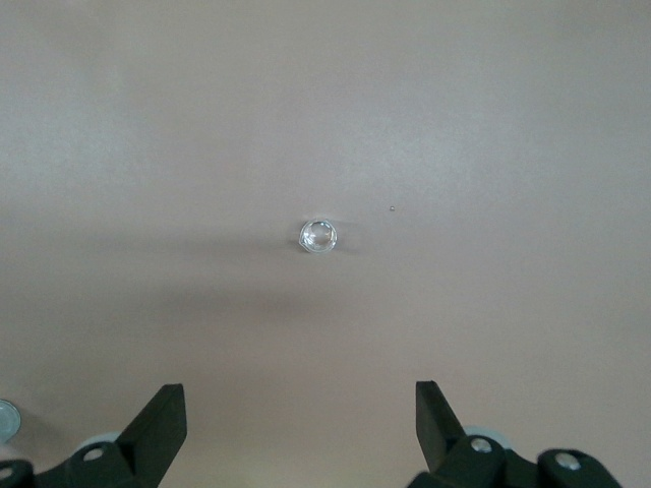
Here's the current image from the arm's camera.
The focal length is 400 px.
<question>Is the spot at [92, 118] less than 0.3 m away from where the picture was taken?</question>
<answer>no</answer>
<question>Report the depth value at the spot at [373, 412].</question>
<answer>0.651 m or so.</answer>
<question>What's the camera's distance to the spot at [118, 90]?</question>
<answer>Approximately 0.592 m.</answer>
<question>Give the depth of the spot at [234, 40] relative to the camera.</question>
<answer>Roughly 0.577 m.</answer>
